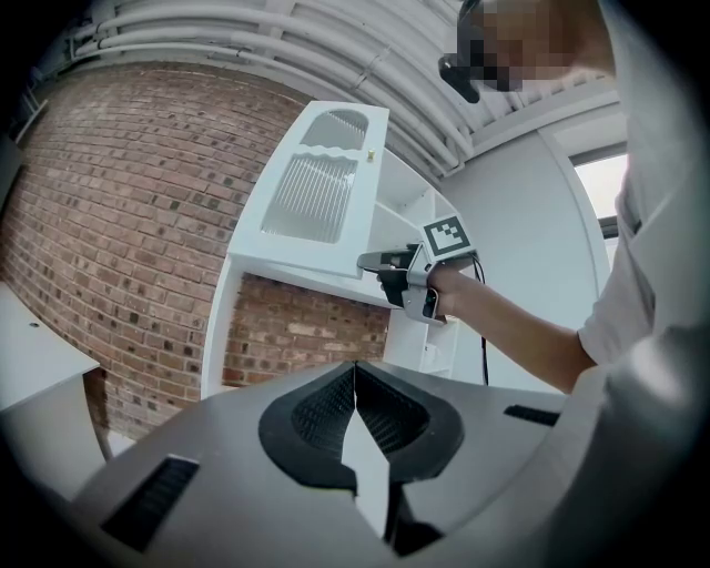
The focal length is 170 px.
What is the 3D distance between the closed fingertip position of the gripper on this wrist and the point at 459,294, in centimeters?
18.3

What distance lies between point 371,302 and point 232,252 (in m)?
0.567

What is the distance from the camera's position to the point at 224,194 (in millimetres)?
558

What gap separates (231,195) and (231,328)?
553 millimetres

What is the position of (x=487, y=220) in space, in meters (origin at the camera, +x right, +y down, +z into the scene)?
(0.996, -0.460, 1.023)

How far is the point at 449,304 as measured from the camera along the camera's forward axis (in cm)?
22.7

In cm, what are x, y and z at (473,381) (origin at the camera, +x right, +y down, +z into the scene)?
(72.1, 61.0, 80.6)

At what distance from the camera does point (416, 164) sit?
1.321 m

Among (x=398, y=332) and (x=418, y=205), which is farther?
(x=418, y=205)

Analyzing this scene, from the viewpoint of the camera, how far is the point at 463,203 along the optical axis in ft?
4.028

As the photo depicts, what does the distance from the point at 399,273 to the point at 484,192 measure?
1456 mm

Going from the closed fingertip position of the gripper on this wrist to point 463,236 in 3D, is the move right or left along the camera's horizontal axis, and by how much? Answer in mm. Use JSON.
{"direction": "right", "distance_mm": 138}

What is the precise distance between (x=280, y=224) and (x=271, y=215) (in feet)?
0.106

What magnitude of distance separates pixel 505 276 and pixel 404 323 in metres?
0.764

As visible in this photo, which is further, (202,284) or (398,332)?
(398,332)

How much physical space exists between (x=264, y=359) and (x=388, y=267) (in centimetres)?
64.3

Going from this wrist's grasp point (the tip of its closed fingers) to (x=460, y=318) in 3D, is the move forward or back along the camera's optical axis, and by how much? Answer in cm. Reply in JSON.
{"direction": "forward", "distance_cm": 11.7}

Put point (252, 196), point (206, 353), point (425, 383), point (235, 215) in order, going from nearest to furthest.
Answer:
point (425, 383)
point (206, 353)
point (252, 196)
point (235, 215)

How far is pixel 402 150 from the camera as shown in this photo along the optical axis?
48.49 inches

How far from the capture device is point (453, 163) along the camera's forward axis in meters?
1.128

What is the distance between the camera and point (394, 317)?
2.672 feet

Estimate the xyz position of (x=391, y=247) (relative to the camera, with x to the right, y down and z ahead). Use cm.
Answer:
(19.4, -17.9, 87.6)

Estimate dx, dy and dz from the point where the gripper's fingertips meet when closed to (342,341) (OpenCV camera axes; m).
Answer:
(-0.070, 0.240, 0.681)

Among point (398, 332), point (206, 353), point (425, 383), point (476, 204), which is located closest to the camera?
point (425, 383)

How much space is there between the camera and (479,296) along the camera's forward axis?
20.4cm

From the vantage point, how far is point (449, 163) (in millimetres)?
1136
